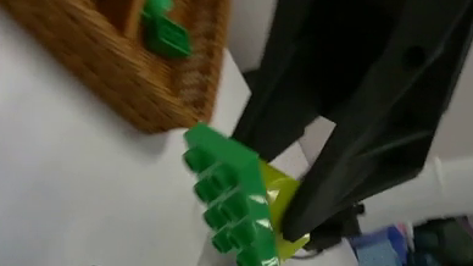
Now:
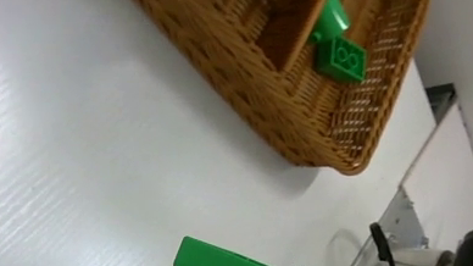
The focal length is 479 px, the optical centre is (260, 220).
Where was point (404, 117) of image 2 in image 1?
[229, 95]
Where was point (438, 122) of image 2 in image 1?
hidden
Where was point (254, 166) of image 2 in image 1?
[110, 135]
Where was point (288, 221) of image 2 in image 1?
[151, 185]
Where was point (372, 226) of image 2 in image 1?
hidden
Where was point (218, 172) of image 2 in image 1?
[80, 140]
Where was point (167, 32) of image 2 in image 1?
[5, 7]
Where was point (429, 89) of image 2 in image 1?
[245, 74]
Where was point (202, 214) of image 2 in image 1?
[73, 179]
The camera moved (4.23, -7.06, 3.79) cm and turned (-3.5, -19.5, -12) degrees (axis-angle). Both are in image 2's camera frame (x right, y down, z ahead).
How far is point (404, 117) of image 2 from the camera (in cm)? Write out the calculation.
Match in image 1: (229, 95)
Lens distortion: small
Without the rotation = (229, 95) rotated by (3.5, 19.5, 12) degrees = (428, 70)
Parallax in y = 70 - 117 = -47 px
Pixels from centre = 70 - 220 = -150 px
Depth = (focal length * move down - pixels from centre * move ahead) / parallax = (479 * (-7.06) - (-150) * 3.79) / (-47) = (-3381.74 - (-568.5)) / (-47) = -2813.24 / (-47) = 59.9 cm
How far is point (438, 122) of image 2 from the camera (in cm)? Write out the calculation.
Match in image 1: hidden, so can't triangulate
Depth by eye: about 66.0 cm
